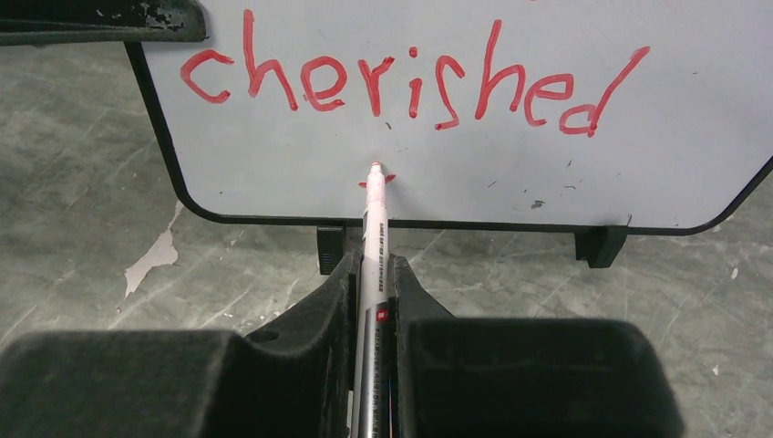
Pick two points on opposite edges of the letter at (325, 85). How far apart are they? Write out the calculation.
Actual span ~ 2.0 cm
Opposite edges: (318, 58), (332, 109)
Apparent span = sqrt((332 - 318)**2 + (109 - 58)**2) = 53 px
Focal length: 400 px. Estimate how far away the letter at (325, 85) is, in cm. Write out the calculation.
Depth = focal length * actual span / apparent span = 400 * 2.0 / 53 = 15.1 cm
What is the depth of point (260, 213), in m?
0.20
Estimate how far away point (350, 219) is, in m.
0.20
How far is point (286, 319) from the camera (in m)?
0.09
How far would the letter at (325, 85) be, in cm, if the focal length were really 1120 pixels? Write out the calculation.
Depth = focal length * actual span / apparent span = 1120 * 2.0 / 53 = 42.3 cm
